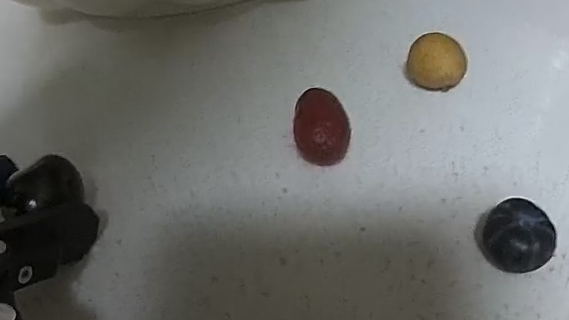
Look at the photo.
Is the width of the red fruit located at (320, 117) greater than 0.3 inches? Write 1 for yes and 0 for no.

1

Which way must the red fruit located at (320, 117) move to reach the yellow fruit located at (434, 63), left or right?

Right

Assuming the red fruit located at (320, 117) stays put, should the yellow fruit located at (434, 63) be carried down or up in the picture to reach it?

Down

